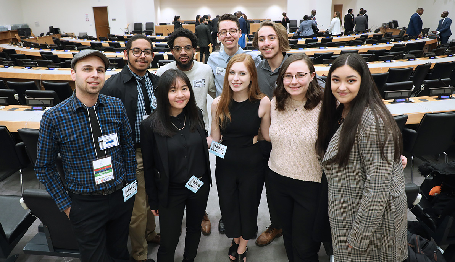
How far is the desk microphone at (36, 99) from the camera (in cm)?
342.4
